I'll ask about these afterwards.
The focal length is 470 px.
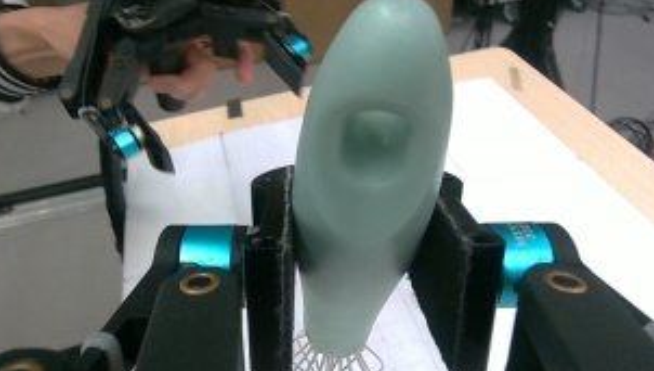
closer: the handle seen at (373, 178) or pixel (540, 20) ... the handle seen at (373, 178)
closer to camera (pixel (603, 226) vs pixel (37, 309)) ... pixel (603, 226)
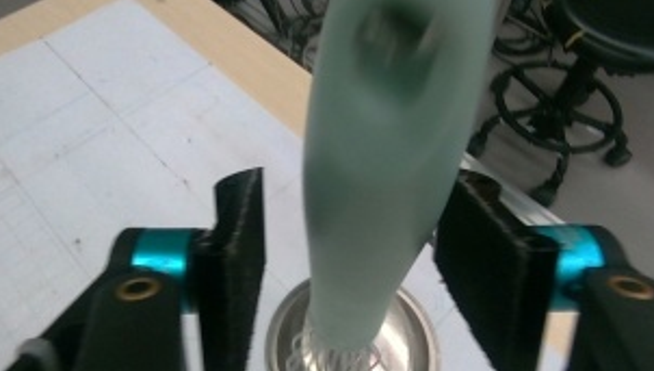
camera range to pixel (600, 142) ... 1.221m
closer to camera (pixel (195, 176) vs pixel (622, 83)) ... pixel (195, 176)
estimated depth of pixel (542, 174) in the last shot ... 1.358m
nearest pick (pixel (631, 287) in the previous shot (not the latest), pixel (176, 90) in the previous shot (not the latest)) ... pixel (176, 90) in the previous shot (not the latest)
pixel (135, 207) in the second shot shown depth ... 0.471m
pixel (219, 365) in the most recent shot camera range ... 0.086m
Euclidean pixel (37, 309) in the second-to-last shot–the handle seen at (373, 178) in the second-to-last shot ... 1.410m
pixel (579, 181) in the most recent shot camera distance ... 1.349m
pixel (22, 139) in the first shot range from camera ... 1.801m
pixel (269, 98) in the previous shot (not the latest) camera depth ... 0.696m
